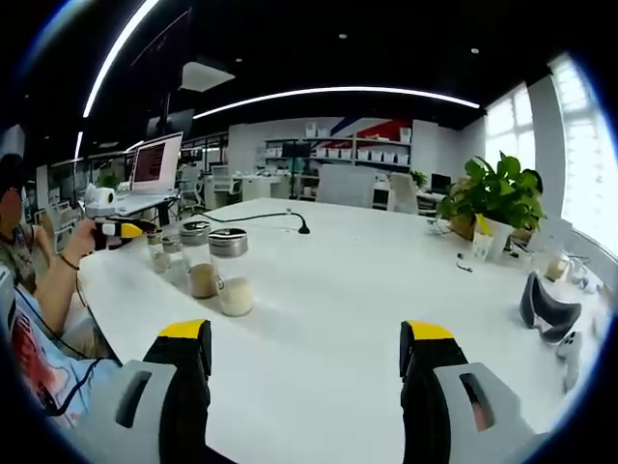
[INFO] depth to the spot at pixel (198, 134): 505.4 cm
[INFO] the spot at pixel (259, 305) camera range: 30.5 cm
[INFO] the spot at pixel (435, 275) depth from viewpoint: 40.3 cm
